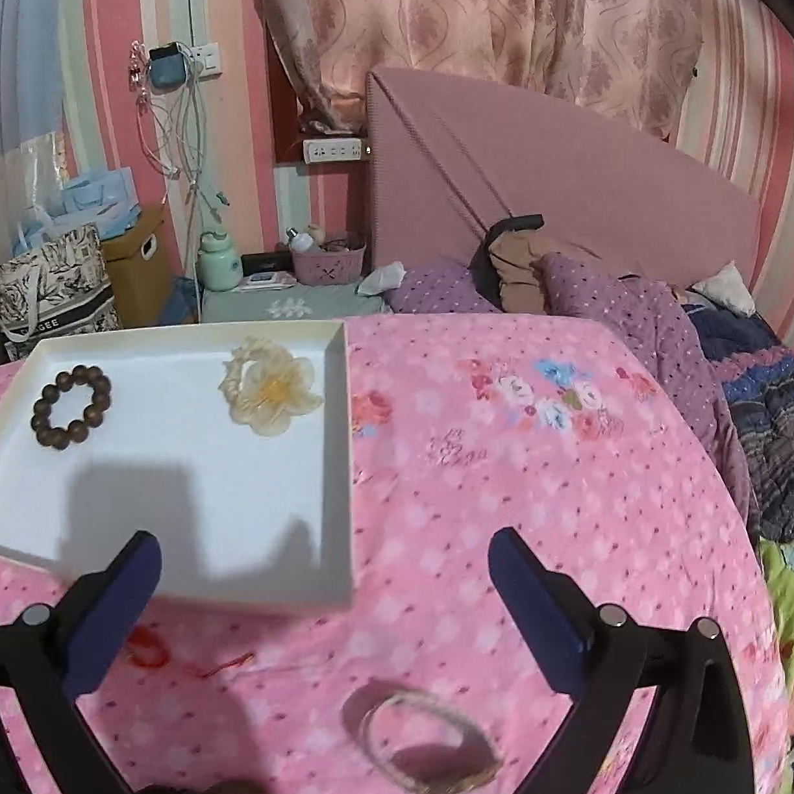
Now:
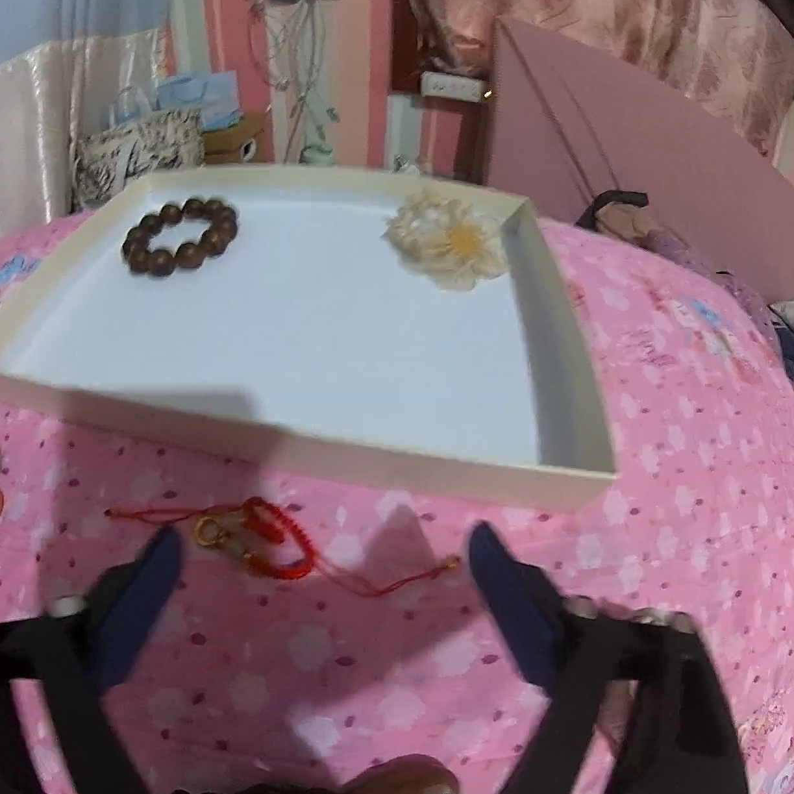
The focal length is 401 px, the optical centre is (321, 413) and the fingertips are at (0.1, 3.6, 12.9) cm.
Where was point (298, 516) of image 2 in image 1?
[157, 630]
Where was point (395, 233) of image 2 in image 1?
[226, 385]
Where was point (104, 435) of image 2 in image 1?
[43, 581]
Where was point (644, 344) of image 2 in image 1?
[451, 445]
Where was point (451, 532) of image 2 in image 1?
[250, 636]
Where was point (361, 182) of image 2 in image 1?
[201, 336]
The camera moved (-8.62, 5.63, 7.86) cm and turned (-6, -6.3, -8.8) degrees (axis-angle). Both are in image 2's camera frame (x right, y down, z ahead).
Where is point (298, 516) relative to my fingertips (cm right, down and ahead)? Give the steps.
Same point in image 1: (157, 630)
Lens distortion: too large to triangulate
Estimated depth ≈ 15.0 cm
Right of the camera = (x − centre x) × depth ÷ focal length = (298 − 321) × 15.0 ÷ 401 = -0.9 cm
Down from the camera = (y − centre y) × depth ÷ focal length = (516 − 413) × 15.0 ÷ 401 = 3.9 cm
From the fingertips = (right, down, depth) − fingertips = (-0.9, 3.9, 15.0) − (0.1, 3.6, 12.9) = (-1.0, 0.3, 2.1) cm
If I closed now, would that point be between the fingertips? no
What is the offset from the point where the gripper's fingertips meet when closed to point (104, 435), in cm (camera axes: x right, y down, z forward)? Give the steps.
Same point in image 1: (43, 581)
Lens distortion: too large to triangulate
Estimated depth ≈ 17.2 cm
Right of the camera ≈ -10.4 cm
Down from the camera ≈ 1.1 cm
From the fingertips = (right, down, depth) − fingertips = (-10.4, 1.1, 17.2) − (0.1, 3.6, 12.9) = (-10.5, -2.5, 4.3) cm
If I closed now, would that point be between the fingertips? no
